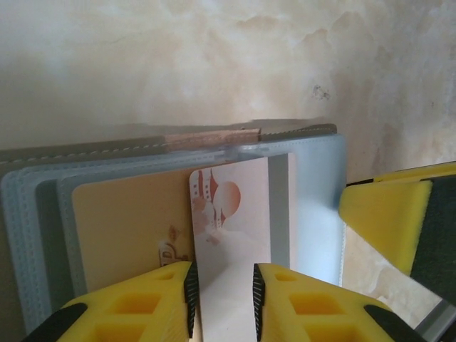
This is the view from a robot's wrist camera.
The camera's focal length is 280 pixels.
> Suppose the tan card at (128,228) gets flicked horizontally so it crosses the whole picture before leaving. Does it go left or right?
Right.
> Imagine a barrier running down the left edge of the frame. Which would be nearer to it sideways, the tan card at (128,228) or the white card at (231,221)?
The tan card.
